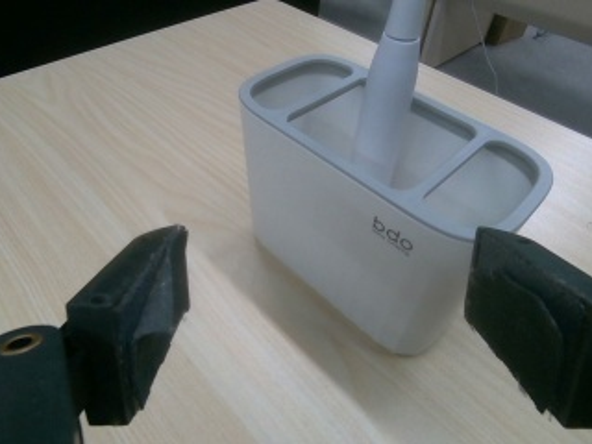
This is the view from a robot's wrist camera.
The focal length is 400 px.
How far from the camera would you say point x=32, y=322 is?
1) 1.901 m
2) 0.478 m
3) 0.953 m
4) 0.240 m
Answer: 4
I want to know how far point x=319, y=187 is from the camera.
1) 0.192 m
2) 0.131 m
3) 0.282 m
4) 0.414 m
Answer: 1
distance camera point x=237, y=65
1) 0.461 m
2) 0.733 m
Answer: 1
